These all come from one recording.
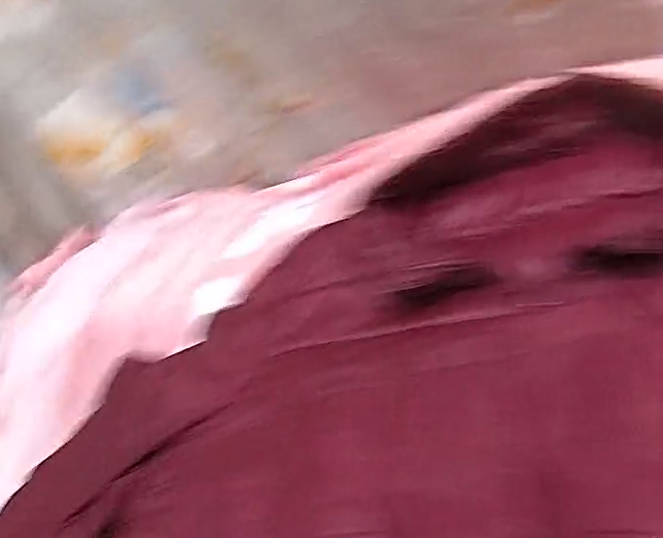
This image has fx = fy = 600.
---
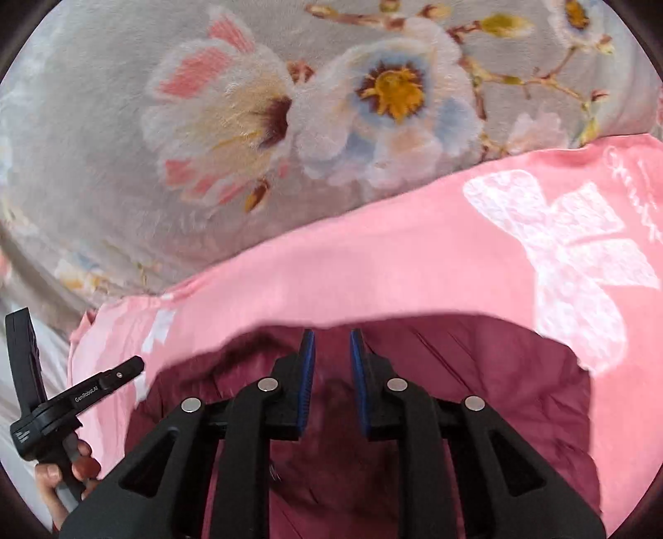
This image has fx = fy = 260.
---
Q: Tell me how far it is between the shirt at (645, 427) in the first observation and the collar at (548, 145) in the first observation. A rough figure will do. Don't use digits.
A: Two hundred twenty-six millimetres
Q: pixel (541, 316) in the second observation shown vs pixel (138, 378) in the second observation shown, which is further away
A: Pixel (138, 378) in the second observation shown
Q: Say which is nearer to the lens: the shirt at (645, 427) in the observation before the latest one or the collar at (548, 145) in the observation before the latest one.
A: The shirt
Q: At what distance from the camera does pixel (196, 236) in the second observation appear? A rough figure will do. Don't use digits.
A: Three hundred eighteen millimetres
